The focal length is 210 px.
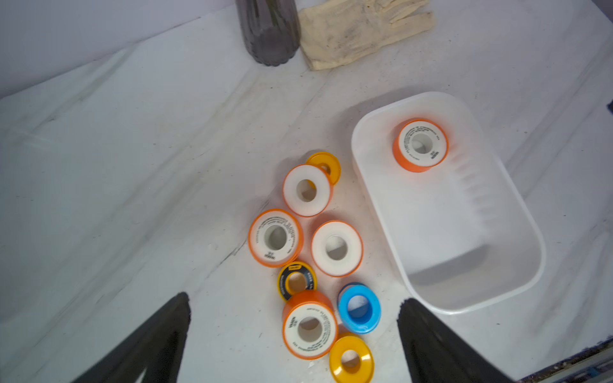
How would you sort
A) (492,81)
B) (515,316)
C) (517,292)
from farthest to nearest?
(492,81), (515,316), (517,292)

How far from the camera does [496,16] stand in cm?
38.8

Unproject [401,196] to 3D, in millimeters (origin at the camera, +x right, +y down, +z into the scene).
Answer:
(150, 11, 325)

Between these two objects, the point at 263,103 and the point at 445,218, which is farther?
the point at 263,103

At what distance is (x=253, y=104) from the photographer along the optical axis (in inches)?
15.11

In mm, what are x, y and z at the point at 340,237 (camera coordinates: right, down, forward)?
(56, 67, 317)

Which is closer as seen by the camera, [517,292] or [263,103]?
[517,292]

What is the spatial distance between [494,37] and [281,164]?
431mm

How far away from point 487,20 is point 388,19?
0.588ft

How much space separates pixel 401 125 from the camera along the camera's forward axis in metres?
0.335

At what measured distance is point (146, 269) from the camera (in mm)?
333

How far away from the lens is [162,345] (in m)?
0.076

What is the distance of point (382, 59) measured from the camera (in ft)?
1.261

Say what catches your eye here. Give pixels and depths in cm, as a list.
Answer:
- vase [268,33]: 34.1 cm
- counter [132,166]: 37.5 cm
- storage box [445,232]: 30.9 cm

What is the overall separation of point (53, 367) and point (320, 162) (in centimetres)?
48.2

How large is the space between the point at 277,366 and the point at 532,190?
0.434m

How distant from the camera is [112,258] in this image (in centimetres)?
34.1

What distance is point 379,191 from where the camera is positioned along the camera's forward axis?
1.078ft
